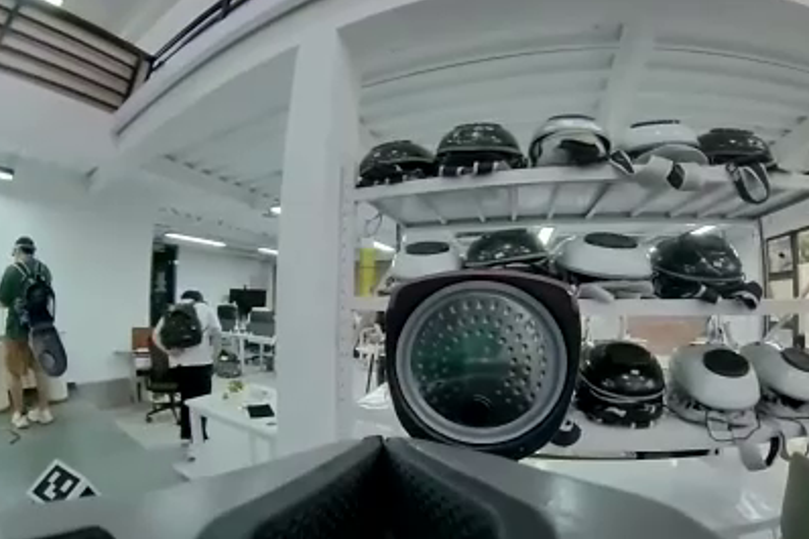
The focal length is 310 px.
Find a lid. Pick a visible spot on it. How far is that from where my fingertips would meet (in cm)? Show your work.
Where the fingertips would meet: pixel (364, 434), depth ≈ 10.7 cm
Lid: pixel (482, 361), depth ≈ 41.5 cm
Forward = object depth − fingertip depth = 41.5 − 10.7 = 30.8 cm
Right of the fingertips ≈ 14.7 cm
Down from the fingertips ≈ 4.7 cm
Straight-line distance = √(forward² + right² + down²) = √(30.8² + 14.7² + 4.7²) = 34.5 cm
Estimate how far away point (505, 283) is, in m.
0.389
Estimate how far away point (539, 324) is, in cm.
38.4
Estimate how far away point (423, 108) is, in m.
2.176
